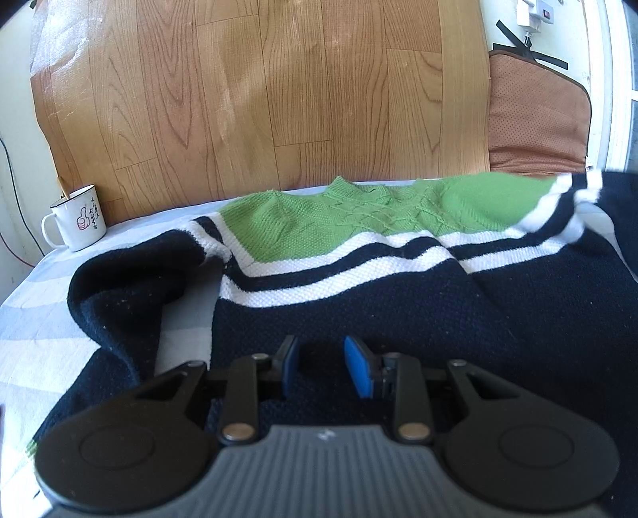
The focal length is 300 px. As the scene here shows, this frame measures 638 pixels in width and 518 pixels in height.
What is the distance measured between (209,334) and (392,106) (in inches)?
15.36

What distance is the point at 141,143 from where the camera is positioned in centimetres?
34.5

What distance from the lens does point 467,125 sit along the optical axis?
40.0 centimetres

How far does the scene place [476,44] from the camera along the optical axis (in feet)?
1.035

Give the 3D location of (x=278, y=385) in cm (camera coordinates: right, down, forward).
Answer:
(-1.5, 3.6, 9.1)

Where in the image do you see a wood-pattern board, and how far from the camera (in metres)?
(259, 87), 0.340 metres

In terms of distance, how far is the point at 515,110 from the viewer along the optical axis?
383 millimetres

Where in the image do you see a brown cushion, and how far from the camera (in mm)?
(534, 115), 388 mm

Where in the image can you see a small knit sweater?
[359, 247]

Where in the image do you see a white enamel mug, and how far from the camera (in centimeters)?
(77,219), 32.6 centimeters

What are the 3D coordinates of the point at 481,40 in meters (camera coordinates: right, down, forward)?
(0.245, -0.368, 0.311)

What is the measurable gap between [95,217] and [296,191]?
0.324m

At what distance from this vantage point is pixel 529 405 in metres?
0.061

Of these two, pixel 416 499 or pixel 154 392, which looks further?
pixel 154 392

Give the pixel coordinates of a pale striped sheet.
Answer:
(36, 338)

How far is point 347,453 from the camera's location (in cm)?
5.3

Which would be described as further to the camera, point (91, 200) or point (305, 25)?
point (91, 200)

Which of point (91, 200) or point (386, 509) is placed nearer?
point (386, 509)

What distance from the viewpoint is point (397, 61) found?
33.9 cm

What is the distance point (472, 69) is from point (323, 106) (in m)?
0.250

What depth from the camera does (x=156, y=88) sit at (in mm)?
304

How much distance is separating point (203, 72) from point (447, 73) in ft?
1.160
